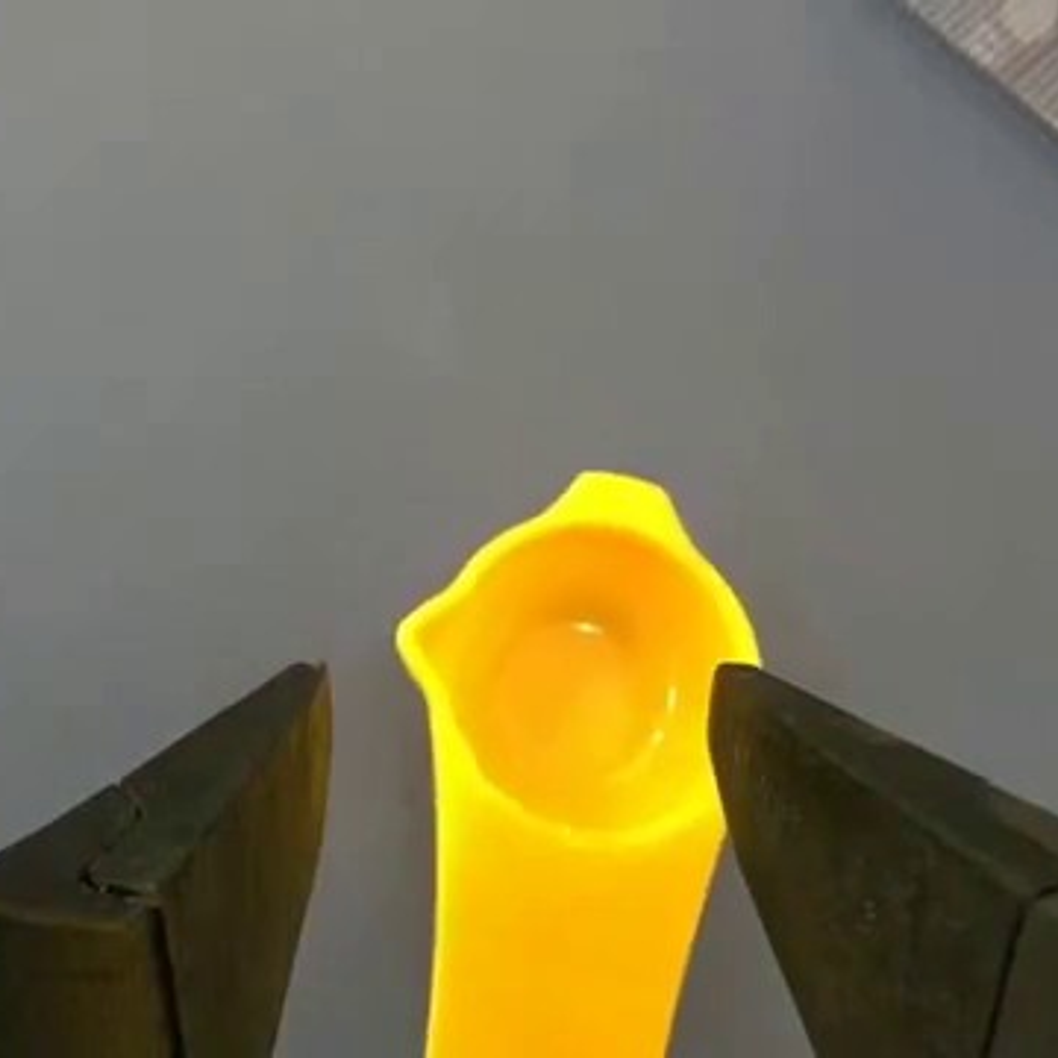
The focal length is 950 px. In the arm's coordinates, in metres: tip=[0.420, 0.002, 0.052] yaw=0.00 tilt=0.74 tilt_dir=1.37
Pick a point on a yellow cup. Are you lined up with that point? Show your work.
Yellow cup: at (577, 636)
Where the gripper would land if lowered vertically: (460, 753)
Error right in the picture ≈ 0.022 m
Error up in the picture ≈ 0.021 m
Picture right, in the arm's axes = (cos(yaw), sin(yaw)) = (cos(0.00), sin(0.00)) = (1.000, 0.000)
Picture up, in the arm's axes = (-sin(yaw), cos(yaw)) = (0.000, 1.000)
Move = error right · picture right + error up · picture up = 0.022 · (1.000, 0.000) + 0.021 · (0.000, 1.000) = (0.022, 0.021) m
New position = tip + move = (0.420, 0.002) + (0.022, 0.021) = (0.442, 0.023) m
Distance to move = √(0.022² + 0.021²) = 0.030 m
Lined up (within 0.02 m)? 0.030 ≥ 0.02, so no
